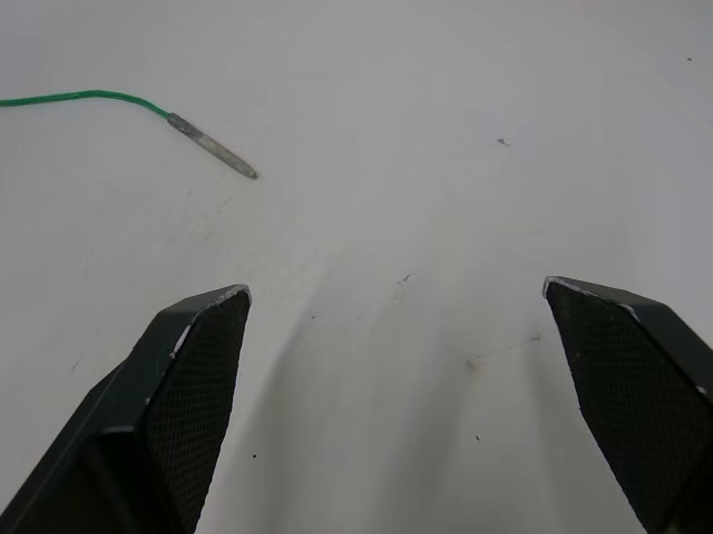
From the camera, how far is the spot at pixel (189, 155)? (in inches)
7.2 inches
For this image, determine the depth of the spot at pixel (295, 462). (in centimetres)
11.8 centimetres
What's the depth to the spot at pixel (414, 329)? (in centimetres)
13.8 centimetres
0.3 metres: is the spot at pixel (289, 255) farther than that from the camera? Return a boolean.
false
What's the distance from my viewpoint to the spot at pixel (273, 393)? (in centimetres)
12.9 centimetres
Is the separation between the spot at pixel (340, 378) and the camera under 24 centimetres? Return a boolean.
true
